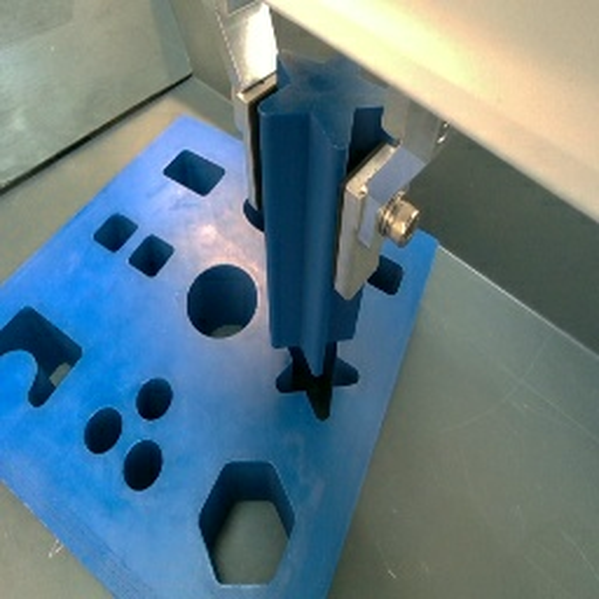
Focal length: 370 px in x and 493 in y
Is the surface at (x=267, y=143) or the surface at (x=555, y=317) the nearer one?
Answer:
surface at (x=267, y=143)
From this vantage point, how far off is the surface at (x=274, y=272), in cm? Leave out the unit.
Answer:
14.9
Please determine whether the surface at (x=15, y=162) is closer to the camera than the surface at (x=342, y=277). Yes or no?
Answer:
no
Which of the two, the surface at (x=108, y=398) or the surface at (x=328, y=99), is further from the camera?
Answer:
surface at (x=108, y=398)
What's the as-the-crow-flies distance from the surface at (x=342, y=277) to the surface at (x=15, y=162), in cm? Leave out the unit.
Answer:
35.9
